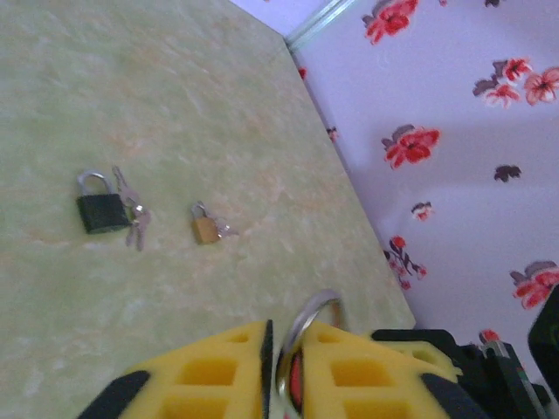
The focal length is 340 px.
Prompt: Figure out whether the small brass padlock located at (204, 227) or the dark padlock located at (101, 211) is nearer the camera.
Response: It's the dark padlock.

Prompt: How wide does the dark padlock located at (101, 211) measure?
Response: It's about 3.0 cm across.

Prompt: Could you work out the distance between the small brass padlock located at (204, 227) and the dark padlock located at (101, 211)?
Response: Roughly 10.2 cm in a straight line.

